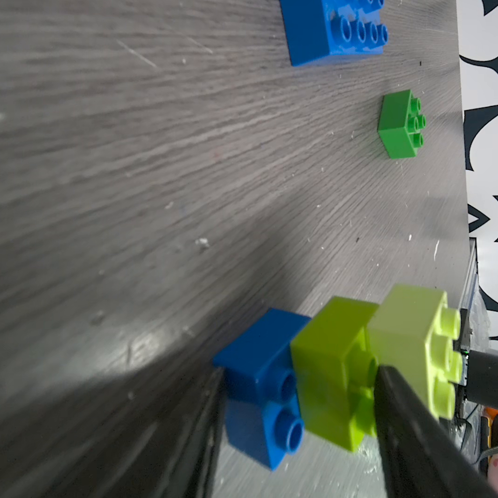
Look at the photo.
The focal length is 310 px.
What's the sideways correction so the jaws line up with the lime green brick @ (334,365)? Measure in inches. Right by 0.5 in
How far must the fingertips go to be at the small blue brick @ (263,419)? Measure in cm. 1.6 cm
